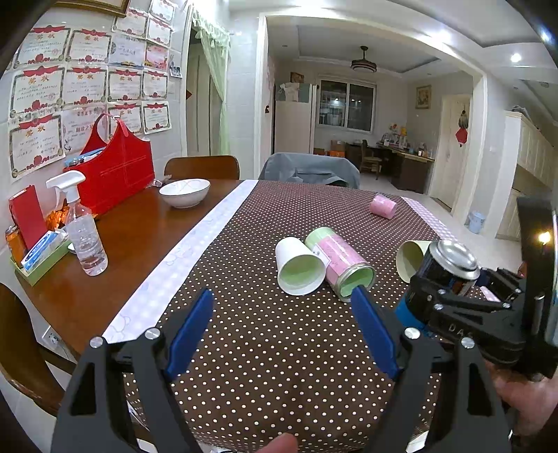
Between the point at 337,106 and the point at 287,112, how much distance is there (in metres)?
1.650

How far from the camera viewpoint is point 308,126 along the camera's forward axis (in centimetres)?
348.1

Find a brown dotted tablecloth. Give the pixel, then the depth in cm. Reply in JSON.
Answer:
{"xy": [279, 348], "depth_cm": 23.6}

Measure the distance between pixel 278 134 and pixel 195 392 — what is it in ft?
13.074

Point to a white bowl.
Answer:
(184, 192)

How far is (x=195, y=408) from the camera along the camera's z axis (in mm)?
154

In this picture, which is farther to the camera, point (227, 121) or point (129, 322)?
point (227, 121)

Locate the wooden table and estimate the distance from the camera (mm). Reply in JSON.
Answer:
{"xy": [139, 244], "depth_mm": 421}

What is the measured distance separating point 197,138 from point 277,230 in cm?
215.2

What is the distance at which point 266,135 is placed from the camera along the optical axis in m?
2.835

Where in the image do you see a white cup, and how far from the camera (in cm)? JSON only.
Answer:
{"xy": [299, 266], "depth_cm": 31.7}

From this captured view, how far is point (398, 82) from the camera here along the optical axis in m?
3.569

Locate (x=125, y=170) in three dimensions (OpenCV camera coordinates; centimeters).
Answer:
(-60.8, -25.0, 65.7)

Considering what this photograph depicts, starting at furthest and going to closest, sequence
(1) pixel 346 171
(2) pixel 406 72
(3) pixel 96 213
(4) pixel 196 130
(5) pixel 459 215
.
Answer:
(2) pixel 406 72 → (5) pixel 459 215 → (4) pixel 196 130 → (1) pixel 346 171 → (3) pixel 96 213

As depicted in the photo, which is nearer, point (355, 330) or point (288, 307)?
point (355, 330)

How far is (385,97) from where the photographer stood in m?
3.848

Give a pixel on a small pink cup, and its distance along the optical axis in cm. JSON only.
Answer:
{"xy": [382, 206], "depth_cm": 57.3}

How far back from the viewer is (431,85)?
2.669 metres

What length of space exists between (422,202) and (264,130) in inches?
108.64

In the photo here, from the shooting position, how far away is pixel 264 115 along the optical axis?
238.5 cm

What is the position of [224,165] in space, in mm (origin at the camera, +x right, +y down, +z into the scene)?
(-274, -338, 997)

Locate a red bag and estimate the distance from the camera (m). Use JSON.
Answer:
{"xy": [115, 171], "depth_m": 0.600}

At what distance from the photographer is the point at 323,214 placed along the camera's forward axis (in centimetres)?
58.8
